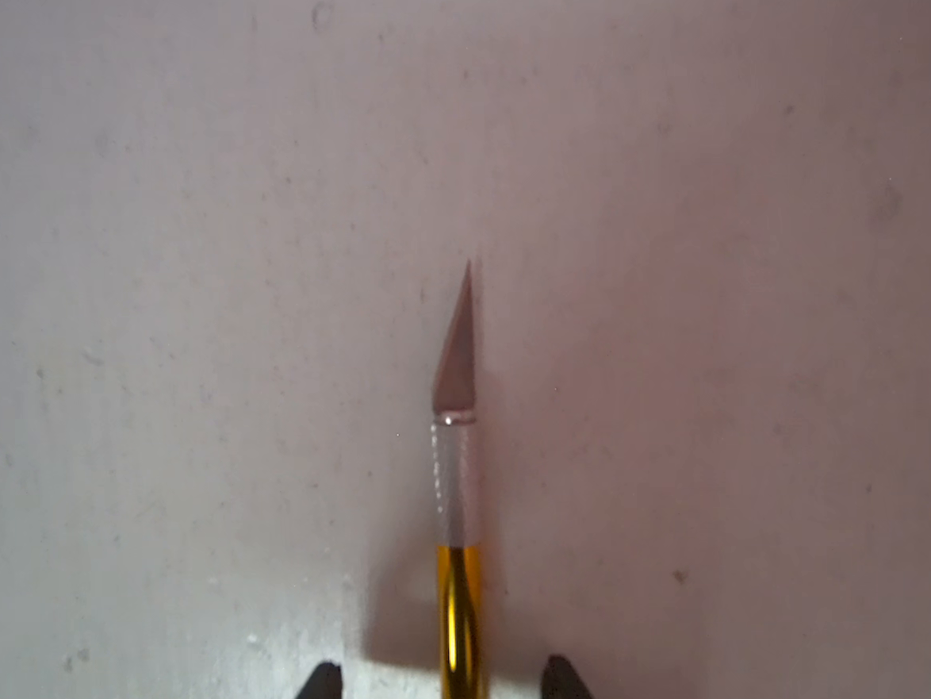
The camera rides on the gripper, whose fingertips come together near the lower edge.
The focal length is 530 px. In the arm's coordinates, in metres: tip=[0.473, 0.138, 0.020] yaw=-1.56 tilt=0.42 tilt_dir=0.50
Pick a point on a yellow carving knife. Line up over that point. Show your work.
Yellow carving knife: pixel (460, 570)
Going straight down, the gripper lands at: (452, 679)
Gap right in the image ≈ 0.002 m
Gap up in the image ≈ 0.019 m
Image right, in the arm's axes = (cos(yaw), sin(yaw)) = (cos(-1.56), sin(-1.56)) = (0.011, -1.000)
Image up, in the arm's axes = (-sin(yaw), cos(yaw)) = (1.000, 0.011)
Move = gap right · image right + gap up · image up = 0.002 · (0.011, -1.000) + 0.019 · (1.000, 0.011) = (0.019, -0.002) m
New position = tip + move = (0.473, 0.138) + (0.019, -0.002) = (0.492, 0.136) m
Length of the move = √(0.019² + (-0.002)²) = 0.019 m
Already lined up (within 0.02 m)? 0.019 < 0.02, so yes
